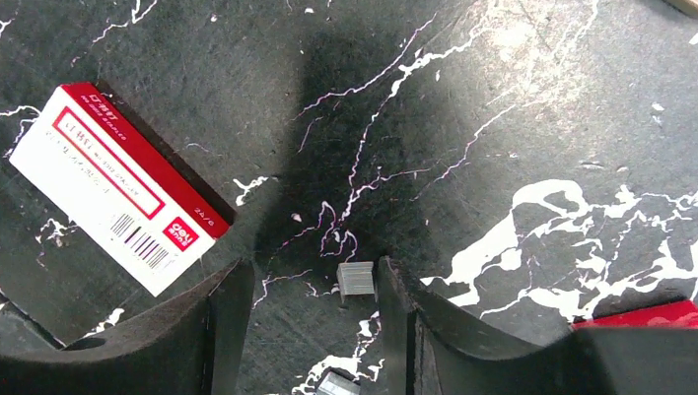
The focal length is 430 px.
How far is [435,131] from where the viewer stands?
0.433ft

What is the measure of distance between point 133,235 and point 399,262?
0.093 m

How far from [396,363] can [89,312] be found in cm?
15.0

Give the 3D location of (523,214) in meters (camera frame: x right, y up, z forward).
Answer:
(0.055, -0.005, 0.137)

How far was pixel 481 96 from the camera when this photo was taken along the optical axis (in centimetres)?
12.6

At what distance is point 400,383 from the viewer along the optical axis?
0.318ft

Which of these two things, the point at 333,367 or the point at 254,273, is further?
the point at 333,367

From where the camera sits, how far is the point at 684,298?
0.140 metres

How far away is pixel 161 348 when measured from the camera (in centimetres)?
6.9

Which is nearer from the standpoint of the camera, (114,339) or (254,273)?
(114,339)

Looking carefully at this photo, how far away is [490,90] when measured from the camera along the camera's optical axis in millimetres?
125

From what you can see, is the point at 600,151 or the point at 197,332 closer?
the point at 197,332

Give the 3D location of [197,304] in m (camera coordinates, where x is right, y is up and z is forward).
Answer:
(-0.034, -0.024, 0.095)

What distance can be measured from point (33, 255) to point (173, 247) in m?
0.081

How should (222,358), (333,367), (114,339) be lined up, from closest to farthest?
(114,339) < (222,358) < (333,367)

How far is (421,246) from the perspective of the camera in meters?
0.147

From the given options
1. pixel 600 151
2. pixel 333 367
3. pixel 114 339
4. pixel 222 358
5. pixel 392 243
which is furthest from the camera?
pixel 333 367

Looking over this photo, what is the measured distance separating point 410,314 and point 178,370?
47mm

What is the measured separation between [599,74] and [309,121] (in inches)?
3.28

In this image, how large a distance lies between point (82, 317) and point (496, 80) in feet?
0.634

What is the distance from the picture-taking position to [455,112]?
129 mm

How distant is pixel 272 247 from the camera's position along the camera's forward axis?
0.156m

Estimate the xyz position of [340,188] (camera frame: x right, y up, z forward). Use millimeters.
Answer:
(-3, 3, 143)
